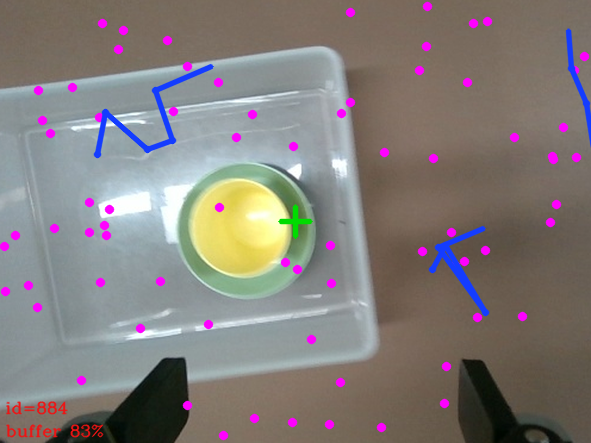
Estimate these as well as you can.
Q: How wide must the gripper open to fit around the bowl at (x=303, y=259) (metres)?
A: 0.116 m
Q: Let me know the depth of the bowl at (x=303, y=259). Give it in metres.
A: 0.396 m
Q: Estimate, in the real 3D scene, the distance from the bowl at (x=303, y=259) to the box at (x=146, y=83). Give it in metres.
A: 0.188 m
